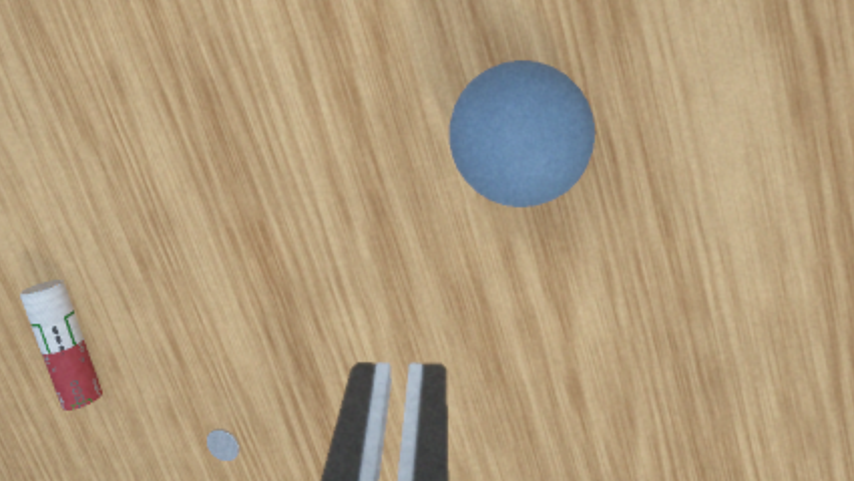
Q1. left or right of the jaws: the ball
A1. Right

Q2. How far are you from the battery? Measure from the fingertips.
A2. About 35 centimetres

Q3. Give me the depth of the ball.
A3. About 24 centimetres

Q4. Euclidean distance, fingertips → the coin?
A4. About 33 centimetres

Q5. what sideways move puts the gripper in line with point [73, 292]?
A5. Left 22 centimetres

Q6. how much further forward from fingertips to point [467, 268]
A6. About 17 centimetres

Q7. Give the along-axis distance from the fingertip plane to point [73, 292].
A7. About 21 centimetres

